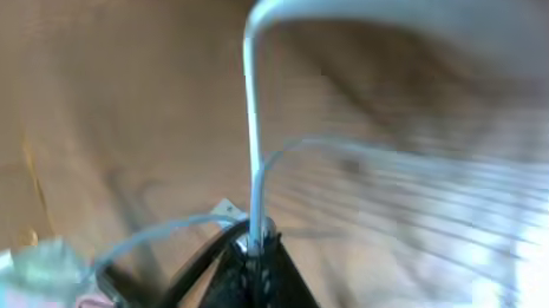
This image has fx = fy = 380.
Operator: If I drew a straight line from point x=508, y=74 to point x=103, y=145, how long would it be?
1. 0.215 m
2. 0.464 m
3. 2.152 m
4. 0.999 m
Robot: 2.
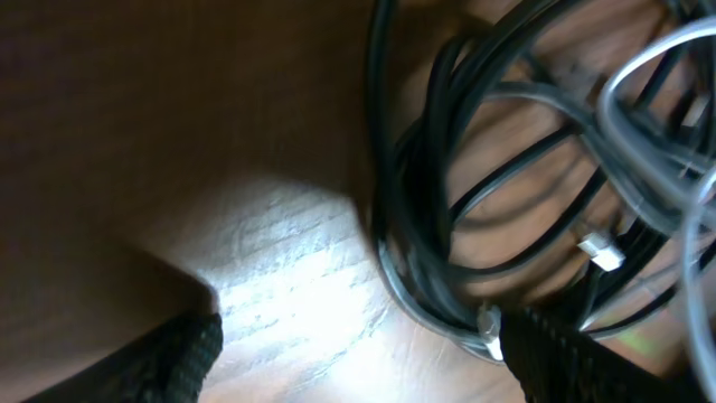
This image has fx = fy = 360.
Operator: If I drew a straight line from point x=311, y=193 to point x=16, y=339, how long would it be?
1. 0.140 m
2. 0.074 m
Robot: 2.
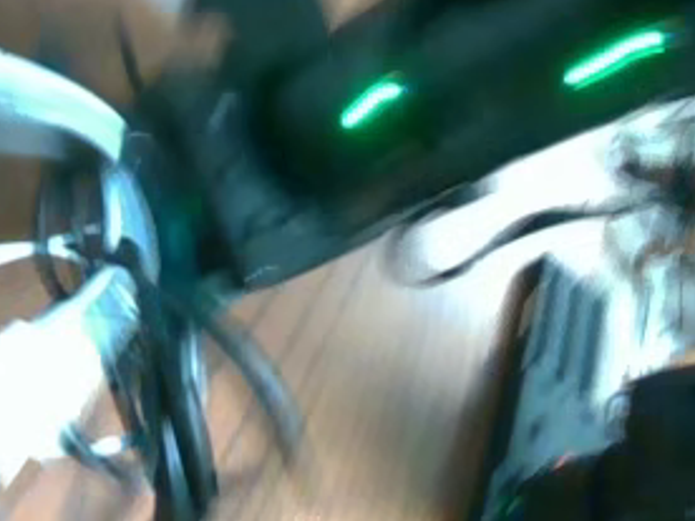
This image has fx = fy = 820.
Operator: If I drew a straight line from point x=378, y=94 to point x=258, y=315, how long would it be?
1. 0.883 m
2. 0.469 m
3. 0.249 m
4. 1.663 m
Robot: 3.
